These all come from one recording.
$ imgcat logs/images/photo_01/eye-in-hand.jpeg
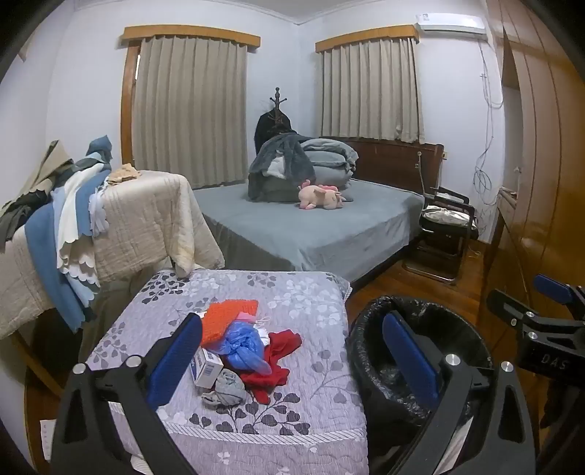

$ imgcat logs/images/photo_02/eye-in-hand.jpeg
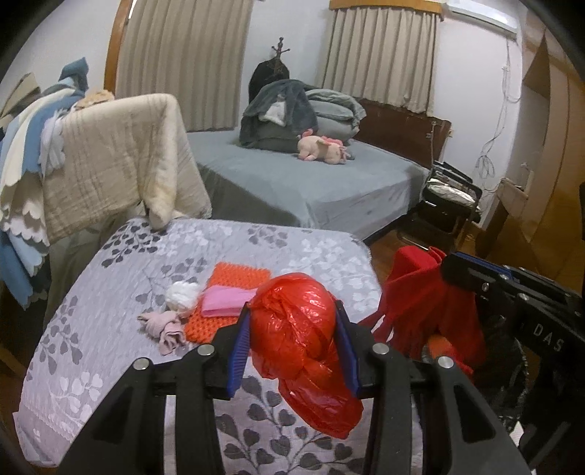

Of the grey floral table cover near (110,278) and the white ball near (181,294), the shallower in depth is the white ball.
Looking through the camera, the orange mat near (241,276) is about 33.6 cm away.
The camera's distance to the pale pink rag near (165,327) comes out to 23.0 cm.
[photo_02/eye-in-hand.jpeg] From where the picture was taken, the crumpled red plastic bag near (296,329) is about 9.6 cm away.
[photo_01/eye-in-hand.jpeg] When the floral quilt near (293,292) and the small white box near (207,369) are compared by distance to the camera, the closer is the small white box.
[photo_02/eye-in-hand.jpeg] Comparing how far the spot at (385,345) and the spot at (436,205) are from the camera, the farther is the spot at (436,205).
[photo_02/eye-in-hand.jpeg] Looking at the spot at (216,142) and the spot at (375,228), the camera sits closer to the spot at (375,228).
